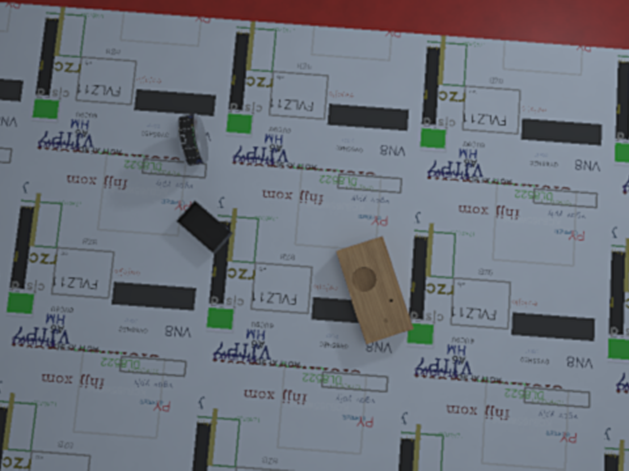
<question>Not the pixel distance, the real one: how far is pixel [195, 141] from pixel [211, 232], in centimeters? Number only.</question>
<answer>16.2</answer>
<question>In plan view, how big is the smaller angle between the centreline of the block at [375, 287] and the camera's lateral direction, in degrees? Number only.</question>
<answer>72</answer>
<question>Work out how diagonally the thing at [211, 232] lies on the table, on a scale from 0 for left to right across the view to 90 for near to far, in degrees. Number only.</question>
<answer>41</answer>
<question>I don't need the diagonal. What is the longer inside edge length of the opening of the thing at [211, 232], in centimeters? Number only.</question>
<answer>8.0</answer>
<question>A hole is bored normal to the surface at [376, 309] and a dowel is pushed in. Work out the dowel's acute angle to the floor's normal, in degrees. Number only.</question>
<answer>0</answer>
